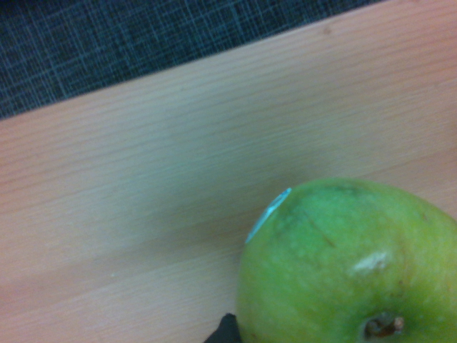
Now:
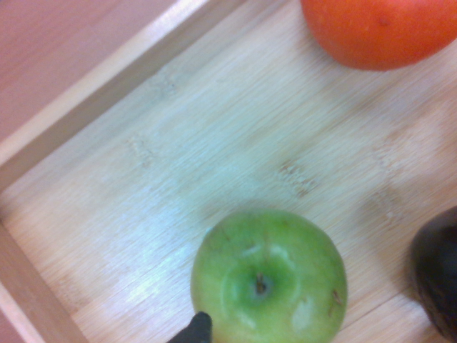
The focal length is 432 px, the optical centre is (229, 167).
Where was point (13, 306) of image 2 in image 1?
out of view
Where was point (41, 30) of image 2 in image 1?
out of view
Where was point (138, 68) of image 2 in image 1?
out of view
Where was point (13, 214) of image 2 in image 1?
out of view
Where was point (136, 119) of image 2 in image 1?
out of view
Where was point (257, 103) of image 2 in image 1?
out of view
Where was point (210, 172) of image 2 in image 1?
out of view
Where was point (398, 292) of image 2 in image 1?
out of view
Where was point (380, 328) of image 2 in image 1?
out of view
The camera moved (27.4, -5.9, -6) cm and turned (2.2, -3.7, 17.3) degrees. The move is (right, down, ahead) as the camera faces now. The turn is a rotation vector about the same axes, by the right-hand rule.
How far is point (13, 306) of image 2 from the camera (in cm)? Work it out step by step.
Match in image 1: out of view, so can't triangulate
Estimated depth ~ 19.6 cm
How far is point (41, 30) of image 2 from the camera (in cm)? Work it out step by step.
Match in image 1: out of view, so can't triangulate
Estimated depth ~ 21.4 cm
